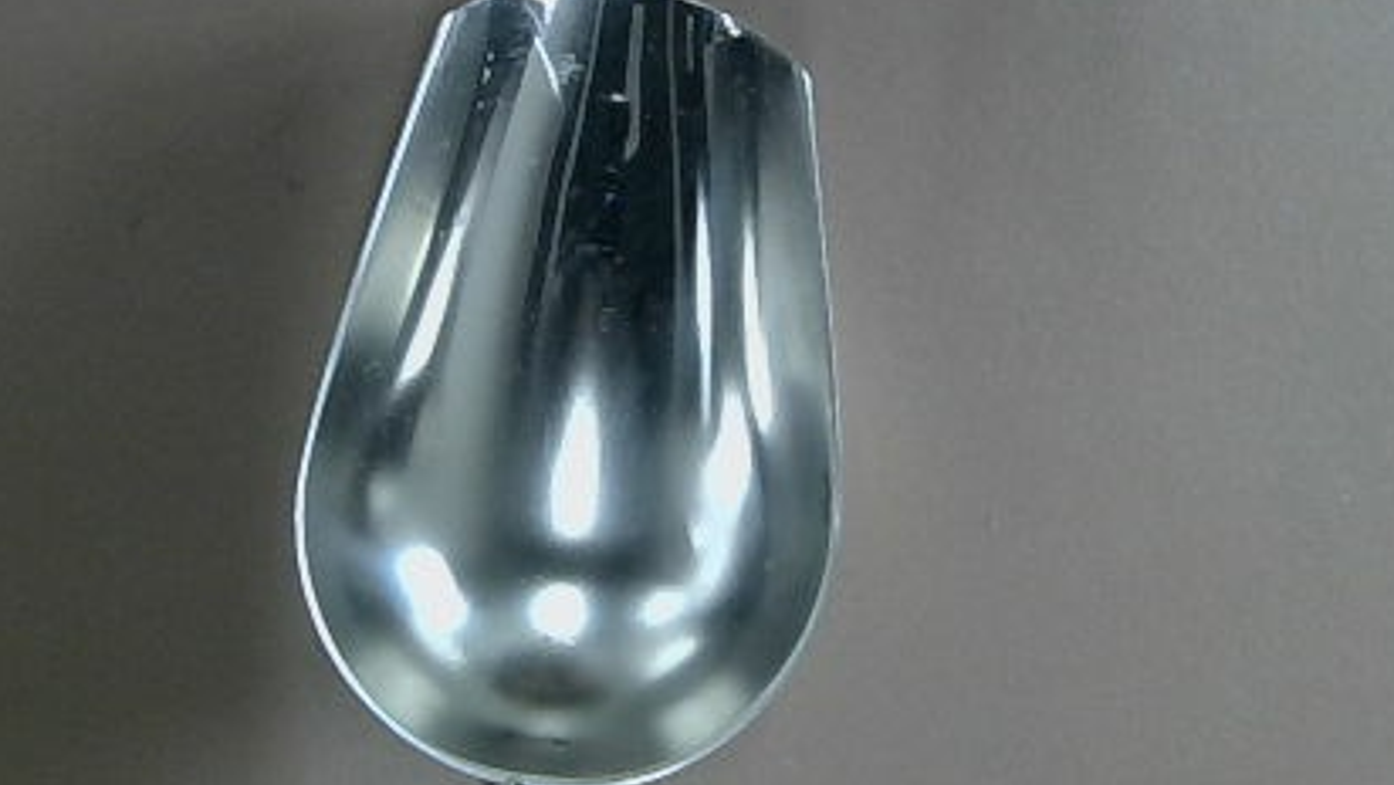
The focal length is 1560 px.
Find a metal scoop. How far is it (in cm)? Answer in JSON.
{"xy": [570, 448], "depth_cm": 28.8}
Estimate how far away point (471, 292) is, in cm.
29.0
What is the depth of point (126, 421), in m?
0.315
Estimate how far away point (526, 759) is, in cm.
27.9
